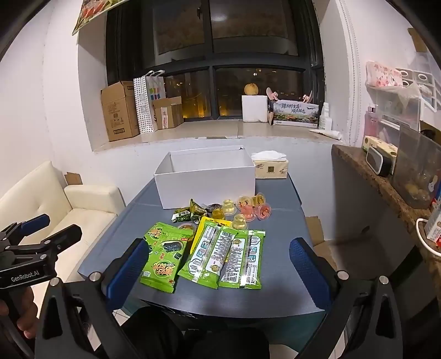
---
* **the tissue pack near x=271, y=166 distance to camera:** 59.4 centimetres
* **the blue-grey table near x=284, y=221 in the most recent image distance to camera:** 42.7 centimetres
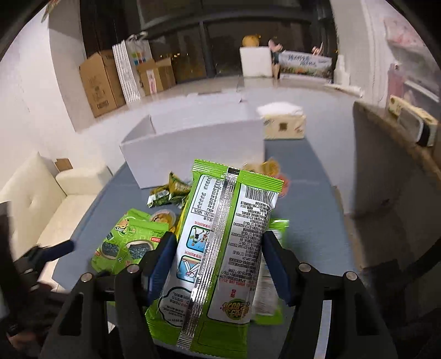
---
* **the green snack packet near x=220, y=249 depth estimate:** 10.8 centimetres
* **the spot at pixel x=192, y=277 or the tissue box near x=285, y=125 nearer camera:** The spot at pixel x=192, y=277
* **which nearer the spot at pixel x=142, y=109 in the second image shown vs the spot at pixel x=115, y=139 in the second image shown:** The spot at pixel x=142, y=109 in the second image shown
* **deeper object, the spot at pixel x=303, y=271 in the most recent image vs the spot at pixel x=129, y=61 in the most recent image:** The spot at pixel x=129, y=61 in the most recent image
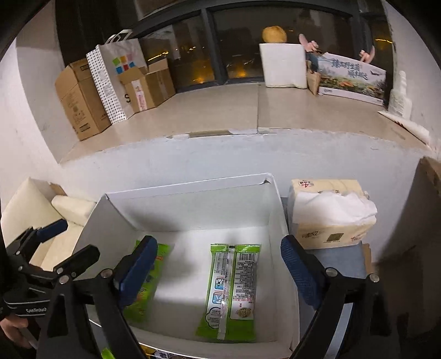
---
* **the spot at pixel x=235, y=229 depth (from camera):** 29.2 centimetres
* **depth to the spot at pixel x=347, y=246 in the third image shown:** 21.7 centimetres
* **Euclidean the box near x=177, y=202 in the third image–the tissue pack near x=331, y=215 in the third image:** 22.0 centimetres
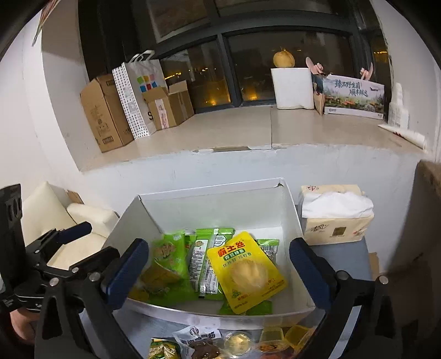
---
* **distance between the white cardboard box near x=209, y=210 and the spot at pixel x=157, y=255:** 13.5 centimetres
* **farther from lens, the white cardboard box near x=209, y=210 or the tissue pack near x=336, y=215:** The white cardboard box
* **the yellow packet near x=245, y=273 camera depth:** 23.1 centimetres
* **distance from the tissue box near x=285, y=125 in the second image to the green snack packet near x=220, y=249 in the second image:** 41.5 centimetres
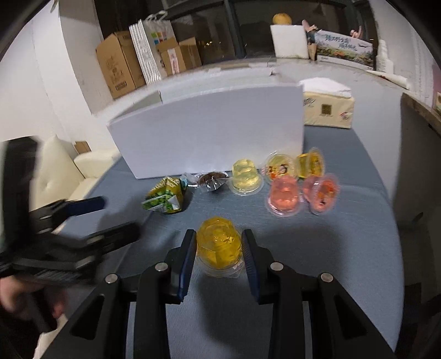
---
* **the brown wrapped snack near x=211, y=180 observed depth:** 19.2 centimetres
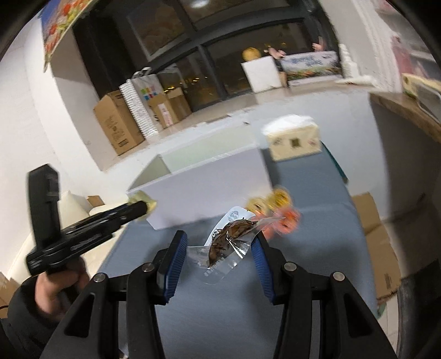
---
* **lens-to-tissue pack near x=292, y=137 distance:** 36.3 centimetres
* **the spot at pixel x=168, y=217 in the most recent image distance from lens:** 35.1 centimetres
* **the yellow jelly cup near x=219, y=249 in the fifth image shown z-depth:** 10.8 centimetres
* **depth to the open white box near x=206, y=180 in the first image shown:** 45.9 centimetres
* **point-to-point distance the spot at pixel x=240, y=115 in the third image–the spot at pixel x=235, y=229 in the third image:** 24.4 centimetres
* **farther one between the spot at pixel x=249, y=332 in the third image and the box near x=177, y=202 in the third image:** The box near x=177, y=202 in the third image
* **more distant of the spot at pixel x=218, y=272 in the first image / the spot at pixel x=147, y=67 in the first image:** The spot at pixel x=147, y=67 in the first image
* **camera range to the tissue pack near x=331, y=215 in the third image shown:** 17.8 centimetres
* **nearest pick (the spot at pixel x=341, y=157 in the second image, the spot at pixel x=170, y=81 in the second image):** The spot at pixel x=341, y=157 in the second image
